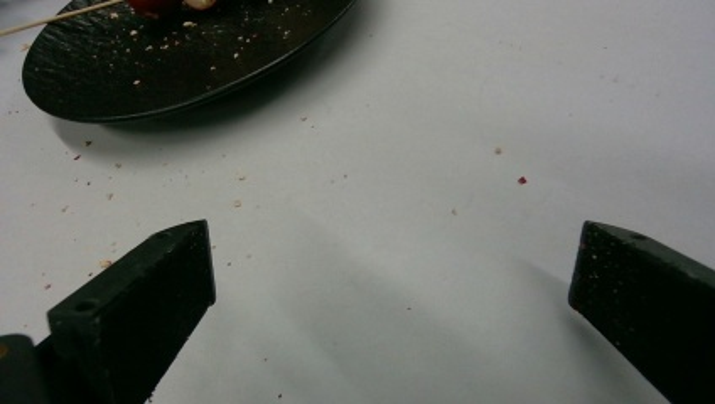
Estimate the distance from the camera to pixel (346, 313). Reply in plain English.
The distance from the camera to pixel (346, 313) comes out to 112 millimetres.
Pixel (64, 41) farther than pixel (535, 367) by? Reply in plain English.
The difference in camera distance, pixel (64, 41) minus pixel (535, 367), is 129 millimetres.
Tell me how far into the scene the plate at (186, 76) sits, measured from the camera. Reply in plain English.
The distance between the lens and the plate at (186, 76) is 187 millimetres.
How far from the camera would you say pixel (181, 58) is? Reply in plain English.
The range from the camera to pixel (181, 58) is 202 millimetres.
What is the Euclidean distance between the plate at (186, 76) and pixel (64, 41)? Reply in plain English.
A straight line from the plate at (186, 76) to pixel (64, 41) would be 105 millimetres long.
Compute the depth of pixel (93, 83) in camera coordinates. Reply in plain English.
The distance from the camera to pixel (93, 83) is 195 millimetres.
